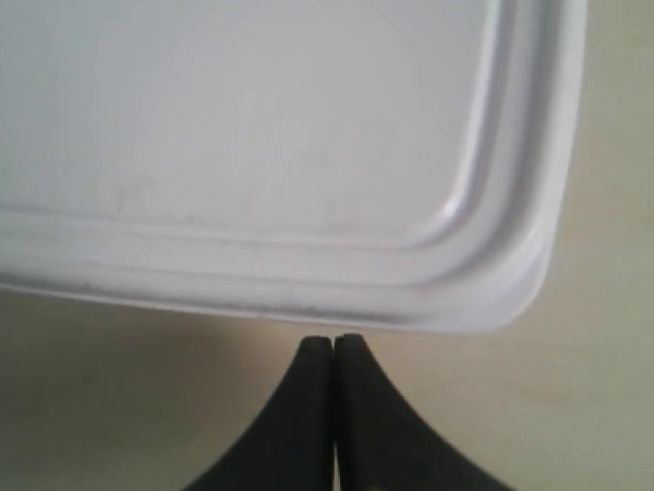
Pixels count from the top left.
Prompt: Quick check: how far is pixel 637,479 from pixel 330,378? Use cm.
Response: Roughly 9.4 cm in a straight line.

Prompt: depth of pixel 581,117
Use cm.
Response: I'd say 16.3 cm.

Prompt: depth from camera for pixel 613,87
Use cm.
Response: 16.2 cm from the camera.

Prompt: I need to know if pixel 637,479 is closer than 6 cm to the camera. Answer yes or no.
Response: no

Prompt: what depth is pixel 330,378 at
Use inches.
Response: 3.9 in from the camera.

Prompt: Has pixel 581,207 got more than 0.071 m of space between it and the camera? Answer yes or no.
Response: yes

